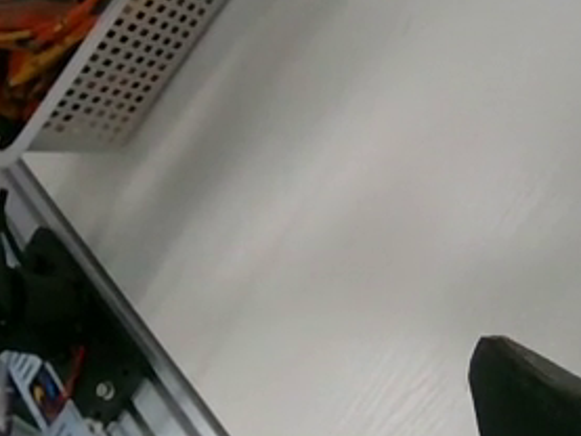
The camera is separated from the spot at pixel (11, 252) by 73.2 centimetres.
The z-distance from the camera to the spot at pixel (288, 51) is 58.1 centimetres.
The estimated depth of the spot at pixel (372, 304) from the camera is 48.3 centimetres.
